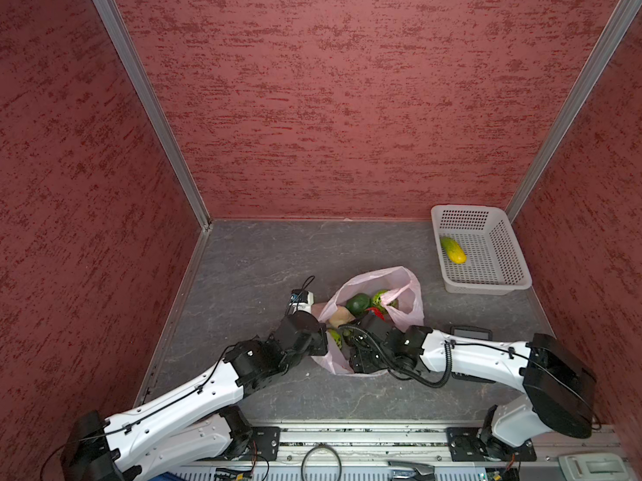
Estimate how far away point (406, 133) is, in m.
0.98
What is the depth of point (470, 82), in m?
0.87
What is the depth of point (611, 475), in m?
0.69
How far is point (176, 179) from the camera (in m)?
1.08
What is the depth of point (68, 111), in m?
0.65
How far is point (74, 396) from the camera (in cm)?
66.2
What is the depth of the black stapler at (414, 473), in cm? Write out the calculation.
Edge pixels: (392, 473), (435, 473)
Actual size ≈ 9.6 cm
Size in the image = 435 − 392 = 43 px
Focal length ≈ 310 px
Distance from the camera = focal length × actual size / size in the image = 310 × 9.6 / 43 = 69.2 cm
